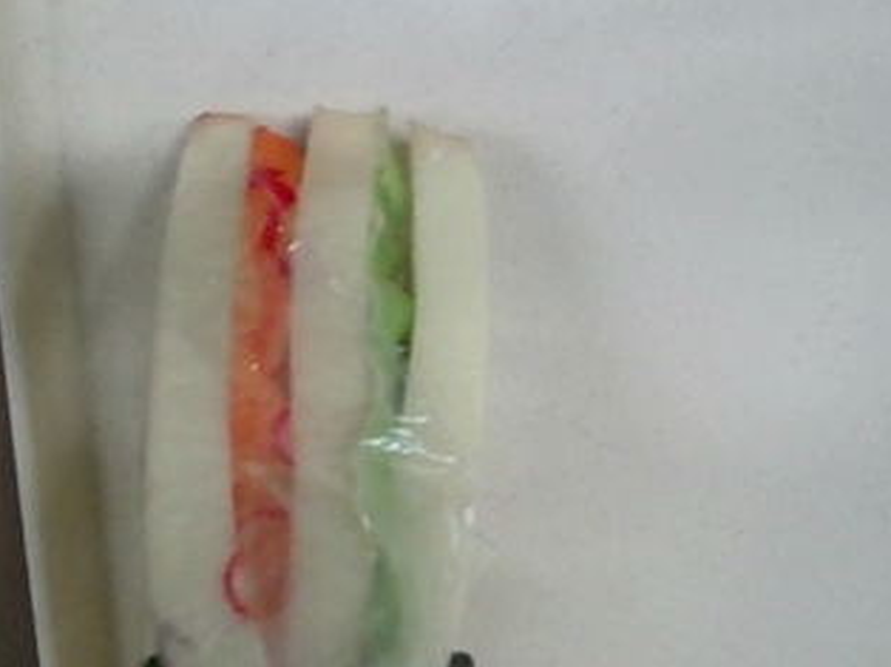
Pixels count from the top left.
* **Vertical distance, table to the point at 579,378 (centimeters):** 0.0
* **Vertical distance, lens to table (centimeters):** 20.2
